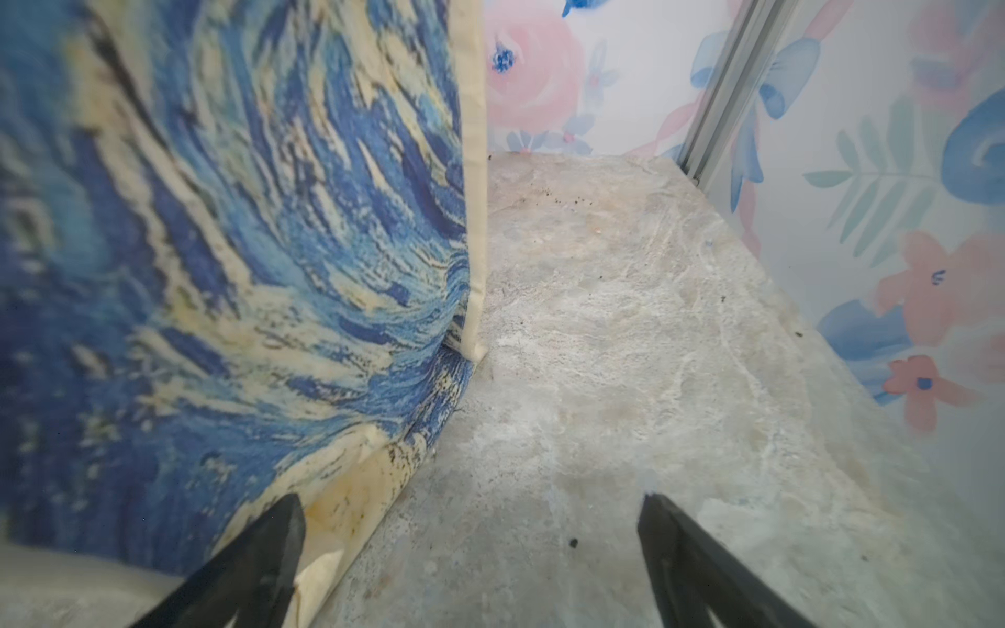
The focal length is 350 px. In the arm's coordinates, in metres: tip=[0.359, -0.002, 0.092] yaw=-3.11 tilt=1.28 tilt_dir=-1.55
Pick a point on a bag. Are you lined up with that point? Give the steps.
Bag: at (229, 260)
Spot straight below the gripper: (475, 586)
Gap right in the image: about -0.057 m
Gap up in the image: about 0.028 m
Image right, in the arm's axes = (cos(yaw), sin(yaw)) = (cos(-3.11), sin(-3.11)) = (-1.000, -0.032)
Image up, in the arm's axes = (-sin(yaw), cos(yaw)) = (0.032, -1.000)
Move = gap right * image right + gap up * image up = -0.057 * (-1.000, -0.032) + 0.028 * (0.032, -1.000) = (0.058, -0.026) m
Goal = tip + move = (0.359, -0.002) + (0.058, -0.026) = (0.417, -0.028) m
Length of the move = sqrt(0.058^2 + (-0.026)^2) = 0.064 m
Lined up (within 0.02 m)? 0.064 >= 0.02, so no
